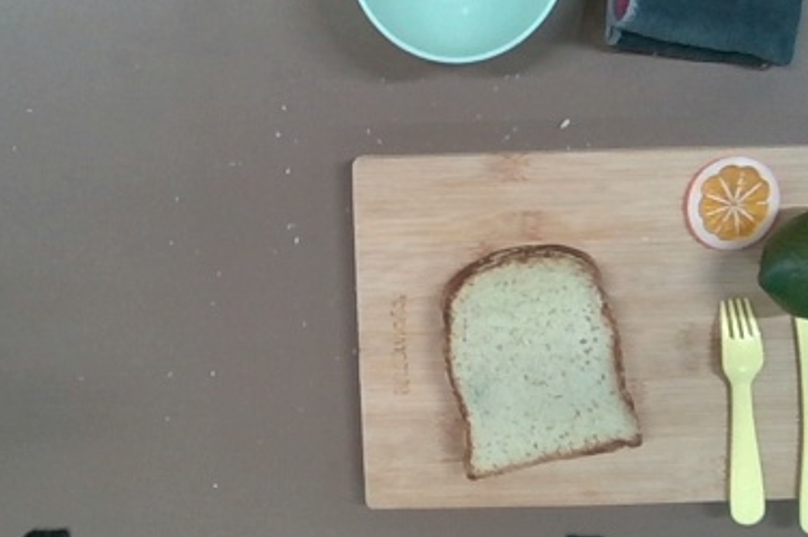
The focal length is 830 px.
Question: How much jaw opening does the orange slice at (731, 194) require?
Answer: 2.2 in

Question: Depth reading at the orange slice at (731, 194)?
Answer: 19.9 in

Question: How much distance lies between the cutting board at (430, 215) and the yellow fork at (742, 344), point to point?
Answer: 8.4 in

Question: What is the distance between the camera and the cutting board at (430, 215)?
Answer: 20.5 in

